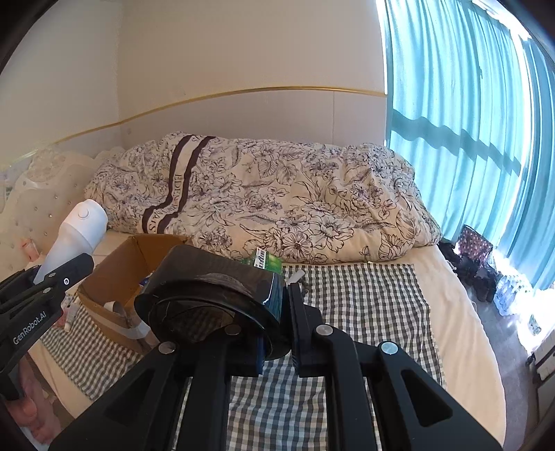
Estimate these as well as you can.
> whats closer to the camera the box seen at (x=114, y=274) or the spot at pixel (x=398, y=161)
the box seen at (x=114, y=274)
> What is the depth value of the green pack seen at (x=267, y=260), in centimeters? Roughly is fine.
52 centimeters
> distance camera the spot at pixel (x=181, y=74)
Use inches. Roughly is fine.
43 inches
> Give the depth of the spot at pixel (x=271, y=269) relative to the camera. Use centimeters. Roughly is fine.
51 centimeters
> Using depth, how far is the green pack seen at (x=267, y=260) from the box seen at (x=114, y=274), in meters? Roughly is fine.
0.43 meters
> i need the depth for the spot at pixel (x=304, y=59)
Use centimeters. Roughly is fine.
97 centimeters
